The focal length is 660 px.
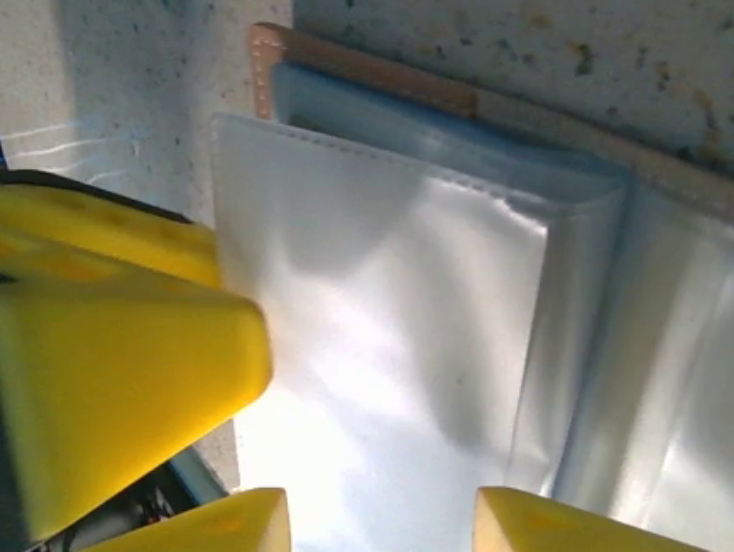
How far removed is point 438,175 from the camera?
0.258 feet

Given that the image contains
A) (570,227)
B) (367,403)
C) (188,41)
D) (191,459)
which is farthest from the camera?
(191,459)

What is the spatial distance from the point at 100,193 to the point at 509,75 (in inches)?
3.62

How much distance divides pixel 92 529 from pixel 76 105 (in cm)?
22.4

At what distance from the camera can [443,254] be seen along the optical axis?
0.079 m

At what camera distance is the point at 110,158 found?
26.5 cm

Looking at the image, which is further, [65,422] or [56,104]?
[56,104]

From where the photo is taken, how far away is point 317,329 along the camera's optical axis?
99 millimetres

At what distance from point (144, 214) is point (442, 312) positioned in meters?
0.078

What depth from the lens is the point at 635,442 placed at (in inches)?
3.17

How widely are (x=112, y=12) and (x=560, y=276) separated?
190mm

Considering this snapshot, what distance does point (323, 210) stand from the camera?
0.302ft

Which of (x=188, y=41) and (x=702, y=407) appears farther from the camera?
(x=188, y=41)

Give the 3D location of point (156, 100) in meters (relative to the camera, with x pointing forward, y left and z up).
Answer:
(0.201, 0.064, 0.053)

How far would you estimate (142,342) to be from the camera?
9.2cm

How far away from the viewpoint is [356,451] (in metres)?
0.104

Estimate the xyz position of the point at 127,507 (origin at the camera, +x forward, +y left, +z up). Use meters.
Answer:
(0.371, 0.134, -0.130)

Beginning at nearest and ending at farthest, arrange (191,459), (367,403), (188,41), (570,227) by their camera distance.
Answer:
1. (570,227)
2. (367,403)
3. (188,41)
4. (191,459)

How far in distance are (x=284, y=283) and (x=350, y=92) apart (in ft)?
0.109

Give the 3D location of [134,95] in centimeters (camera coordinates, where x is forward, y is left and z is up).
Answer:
(21.7, 7.6, 5.9)

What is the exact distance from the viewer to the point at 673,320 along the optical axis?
7.5cm

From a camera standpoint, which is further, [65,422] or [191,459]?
[191,459]

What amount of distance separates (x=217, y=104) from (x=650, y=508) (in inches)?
5.21
